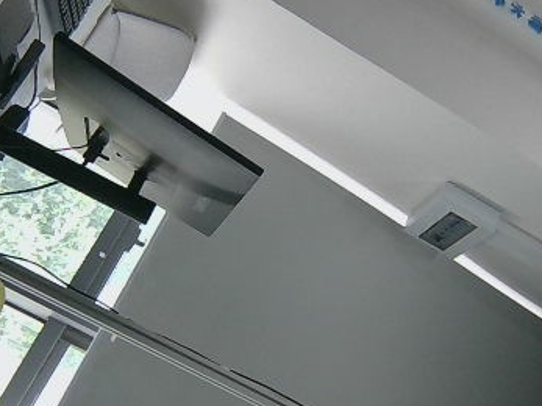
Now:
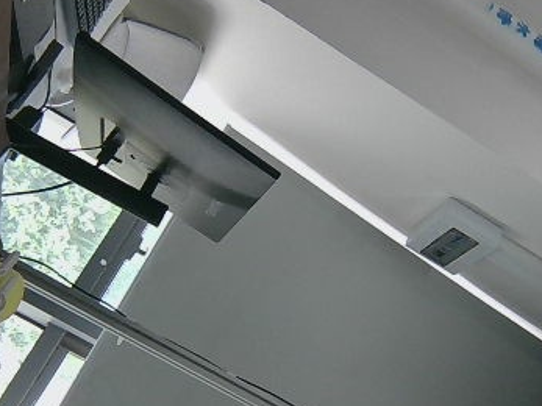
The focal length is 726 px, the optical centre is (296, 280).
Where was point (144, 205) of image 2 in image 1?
[131, 204]
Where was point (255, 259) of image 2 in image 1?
[253, 249]
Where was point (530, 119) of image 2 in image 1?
[526, 101]
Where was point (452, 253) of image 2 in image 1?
[450, 237]
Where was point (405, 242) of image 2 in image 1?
[406, 227]
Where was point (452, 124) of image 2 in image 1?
[447, 108]
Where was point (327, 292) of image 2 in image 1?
[326, 280]
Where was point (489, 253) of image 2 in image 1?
[488, 237]
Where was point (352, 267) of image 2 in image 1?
[350, 254]
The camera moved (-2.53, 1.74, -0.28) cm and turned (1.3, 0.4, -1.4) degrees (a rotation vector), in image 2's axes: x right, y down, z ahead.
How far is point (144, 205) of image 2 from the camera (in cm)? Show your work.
Same point in image 1: (131, 204)
Lens distortion: small
Corrected for the turn = (131, 204) rotated by (-1.3, -0.4, 1.4) degrees = (128, 216)
Shift in x = 128 - 144 = -16 px
Pixels from centre = 128 - 296 = -168 px
Depth = (focal length * move right - pixels from centre * move ahead) / shift = (726 * (-2.53) - (-168) * (-0.28)) / (-16) = (-1836.78 - 47.04) / (-16) = -1883.82 / (-16) = 117.7 cm
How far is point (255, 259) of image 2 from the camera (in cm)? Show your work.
Same point in image 1: (253, 249)
Lens distortion: small
Corrected for the turn = (253, 249) rotated by (-1.3, -0.4, 1.4) degrees = (249, 264)
Shift in x = 249 - 255 = -6 px, too small to triangulate
Depth by eye ≈ 273.9 cm
